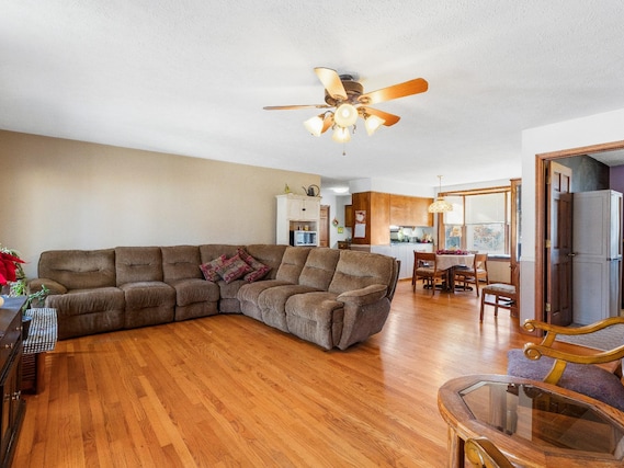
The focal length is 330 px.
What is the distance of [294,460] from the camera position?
169cm

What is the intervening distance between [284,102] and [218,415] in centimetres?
261

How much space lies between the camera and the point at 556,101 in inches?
121

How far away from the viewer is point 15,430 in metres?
1.76

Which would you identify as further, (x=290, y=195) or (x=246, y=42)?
(x=290, y=195)

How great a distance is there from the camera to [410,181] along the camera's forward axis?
7.87 m

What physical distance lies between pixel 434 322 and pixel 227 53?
3.82 meters

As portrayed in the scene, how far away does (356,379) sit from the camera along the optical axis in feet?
8.56

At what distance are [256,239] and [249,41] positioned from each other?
4265 mm

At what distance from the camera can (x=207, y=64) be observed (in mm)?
2369

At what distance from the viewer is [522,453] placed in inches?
42.2

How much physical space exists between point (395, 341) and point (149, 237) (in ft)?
12.4

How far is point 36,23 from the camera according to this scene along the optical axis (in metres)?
1.88

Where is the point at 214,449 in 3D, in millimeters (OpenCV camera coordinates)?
(-528, 1165, 1762)

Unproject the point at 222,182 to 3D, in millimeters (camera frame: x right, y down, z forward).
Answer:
(-1556, -890, 5636)

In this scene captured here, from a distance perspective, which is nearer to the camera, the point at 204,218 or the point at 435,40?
the point at 435,40

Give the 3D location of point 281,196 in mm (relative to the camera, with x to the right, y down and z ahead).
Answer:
(-575, -694, 6089)

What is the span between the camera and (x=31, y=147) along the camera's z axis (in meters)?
4.06

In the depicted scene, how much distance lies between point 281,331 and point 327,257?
1.07 metres

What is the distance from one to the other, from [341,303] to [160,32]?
2580 millimetres

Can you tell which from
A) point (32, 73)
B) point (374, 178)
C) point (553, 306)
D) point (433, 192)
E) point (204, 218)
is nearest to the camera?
point (32, 73)

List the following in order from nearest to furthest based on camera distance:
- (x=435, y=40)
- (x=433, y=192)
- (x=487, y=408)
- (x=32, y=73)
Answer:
(x=487, y=408) → (x=435, y=40) → (x=32, y=73) → (x=433, y=192)

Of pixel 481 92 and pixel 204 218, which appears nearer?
pixel 481 92
